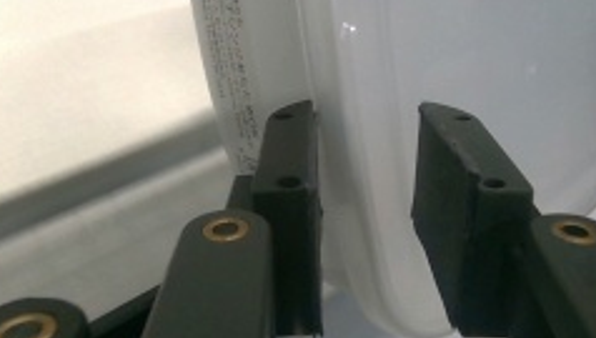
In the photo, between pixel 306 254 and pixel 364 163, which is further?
pixel 364 163

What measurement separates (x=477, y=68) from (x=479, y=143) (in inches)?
2.21

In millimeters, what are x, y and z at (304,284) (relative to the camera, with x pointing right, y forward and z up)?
(1, 83, -18)

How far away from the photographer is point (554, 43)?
160 millimetres

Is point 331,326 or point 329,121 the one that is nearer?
point 329,121

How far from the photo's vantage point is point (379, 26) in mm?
107

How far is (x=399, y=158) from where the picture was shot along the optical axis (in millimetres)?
117

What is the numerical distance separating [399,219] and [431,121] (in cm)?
2.9

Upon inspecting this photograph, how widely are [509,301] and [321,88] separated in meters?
0.055

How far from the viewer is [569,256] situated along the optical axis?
0.217 ft

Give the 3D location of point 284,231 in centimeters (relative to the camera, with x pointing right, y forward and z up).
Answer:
(-0.2, 8.0, -0.9)

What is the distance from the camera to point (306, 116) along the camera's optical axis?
0.105m

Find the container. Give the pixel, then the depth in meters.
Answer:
(479, 23), 0.136 meters

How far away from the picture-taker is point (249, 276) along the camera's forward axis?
0.064m

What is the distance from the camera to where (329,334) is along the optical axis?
1.122 ft

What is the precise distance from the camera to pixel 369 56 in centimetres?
10.7

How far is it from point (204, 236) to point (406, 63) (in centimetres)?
6.5

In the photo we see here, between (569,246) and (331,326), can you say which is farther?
(331,326)
